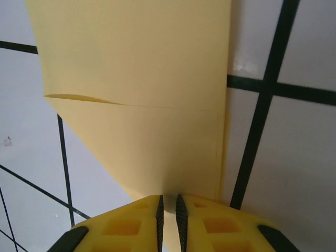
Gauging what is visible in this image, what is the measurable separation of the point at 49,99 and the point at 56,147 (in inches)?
1.20

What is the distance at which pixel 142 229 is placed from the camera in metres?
0.062

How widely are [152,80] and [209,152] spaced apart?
3.5cm

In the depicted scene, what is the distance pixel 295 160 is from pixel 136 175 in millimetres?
66

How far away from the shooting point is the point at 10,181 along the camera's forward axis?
176mm

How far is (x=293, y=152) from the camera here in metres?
0.065

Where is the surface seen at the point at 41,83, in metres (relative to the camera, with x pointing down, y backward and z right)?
(-0.025, -0.114, -0.070)

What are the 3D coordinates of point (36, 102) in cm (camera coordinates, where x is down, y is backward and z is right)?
(-1.5, -12.2, -7.8)

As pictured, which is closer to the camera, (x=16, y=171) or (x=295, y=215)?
(x=295, y=215)

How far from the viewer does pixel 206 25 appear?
64 mm

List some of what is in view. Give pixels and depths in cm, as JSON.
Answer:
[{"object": "yellow paper", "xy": [136, 94], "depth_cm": 8.5}]

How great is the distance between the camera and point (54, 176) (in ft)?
0.455

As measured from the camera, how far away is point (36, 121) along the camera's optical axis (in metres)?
0.128

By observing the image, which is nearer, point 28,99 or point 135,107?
point 135,107

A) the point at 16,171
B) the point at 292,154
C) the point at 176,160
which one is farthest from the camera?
the point at 16,171

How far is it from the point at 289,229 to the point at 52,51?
0.127 m

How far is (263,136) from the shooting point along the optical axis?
2.66 inches

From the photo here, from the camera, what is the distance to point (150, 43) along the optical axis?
2.94 inches
